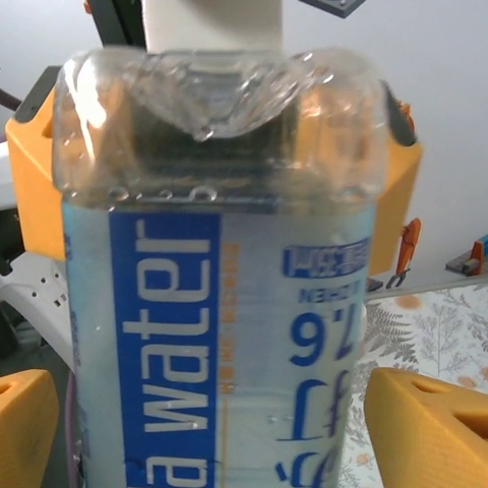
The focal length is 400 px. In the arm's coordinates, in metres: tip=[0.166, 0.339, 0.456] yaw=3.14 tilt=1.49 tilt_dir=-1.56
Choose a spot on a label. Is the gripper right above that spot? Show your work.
Label: at (218, 336)
Spot straight below the gripper: (210, 389)
Gap right in the picture ≈ 0.006 m
Gap up in the picture ≈ -0.016 m (measured in the arm's xy plane; from this camera angle, the point appears above the landing spot)
Picture right, in the arm's axes = (cos(yaw), sin(yaw)) = (cos(3.14), sin(3.14)) = (-1.000, 0.002)
Picture up, in the arm's axes = (-sin(yaw), cos(yaw)) = (-0.002, -1.000)
Move = gap right * picture right + gap up * picture up = 0.006 * (-1.000, 0.002) + (-0.016) * (-0.002, -1.000) = (-0.006, 0.016) m
Target = tip + move = (0.166, 0.339) + (-0.006, 0.016) = (0.160, 0.355) m
Distance to move = sqrt((-0.006)^2 + 0.016^2) = 0.017 m
Lined up (within 0.02 m)? 0.017 < 0.02, so yes
